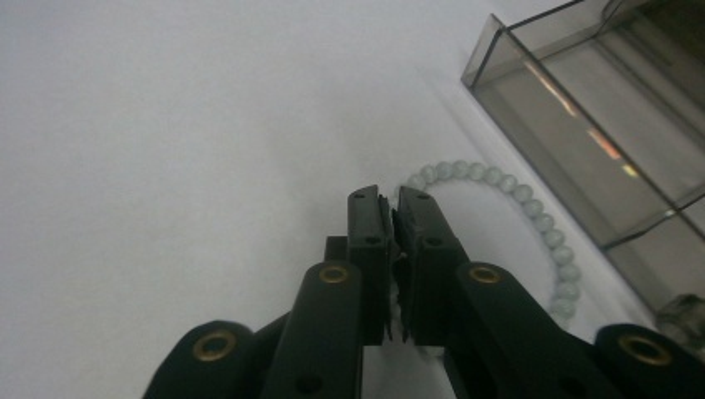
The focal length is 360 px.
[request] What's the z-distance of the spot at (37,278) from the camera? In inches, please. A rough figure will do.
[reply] Close to 4 inches.
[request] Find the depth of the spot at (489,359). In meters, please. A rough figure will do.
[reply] Close to 0.05 meters.
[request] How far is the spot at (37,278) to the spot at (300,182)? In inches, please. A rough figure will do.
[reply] Best guess: 3 inches.
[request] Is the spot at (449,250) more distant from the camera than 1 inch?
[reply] Yep.
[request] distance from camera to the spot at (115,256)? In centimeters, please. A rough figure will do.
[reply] About 11 centimeters from the camera.
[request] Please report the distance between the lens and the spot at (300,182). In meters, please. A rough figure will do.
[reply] I'd say 0.12 meters.
